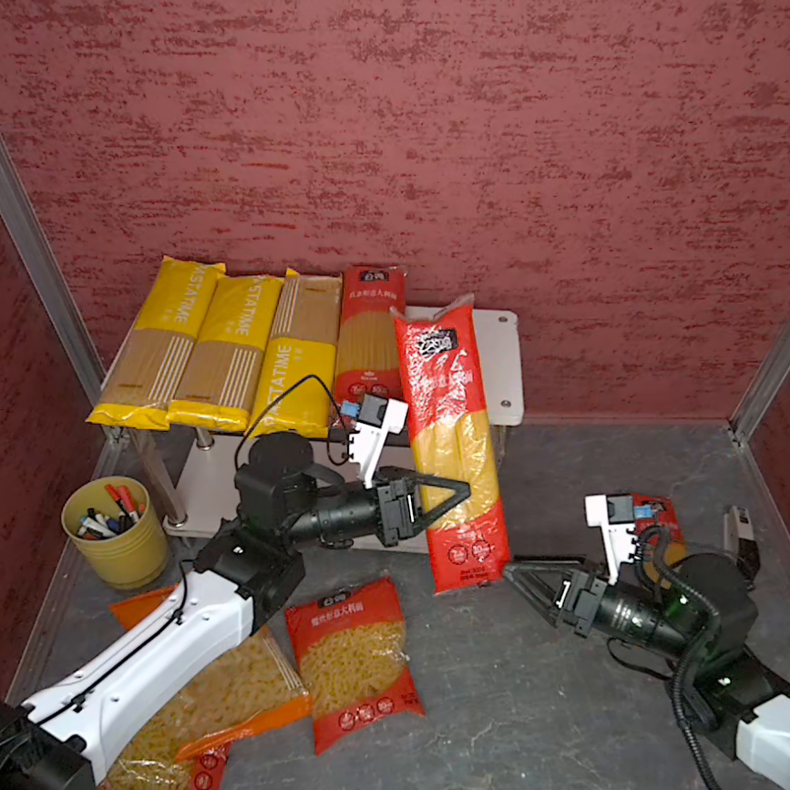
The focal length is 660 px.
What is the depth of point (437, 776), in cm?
83.8
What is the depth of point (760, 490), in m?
1.204
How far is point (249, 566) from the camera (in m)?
0.587
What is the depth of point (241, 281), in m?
0.883
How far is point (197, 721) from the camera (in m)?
0.843
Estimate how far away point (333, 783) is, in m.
0.836
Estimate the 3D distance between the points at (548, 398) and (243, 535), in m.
0.761
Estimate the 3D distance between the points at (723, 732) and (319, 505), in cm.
41.6
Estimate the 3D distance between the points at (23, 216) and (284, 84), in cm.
42.3
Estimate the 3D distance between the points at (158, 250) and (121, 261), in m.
0.063
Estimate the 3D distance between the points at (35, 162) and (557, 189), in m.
0.716
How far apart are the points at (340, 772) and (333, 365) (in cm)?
51.3
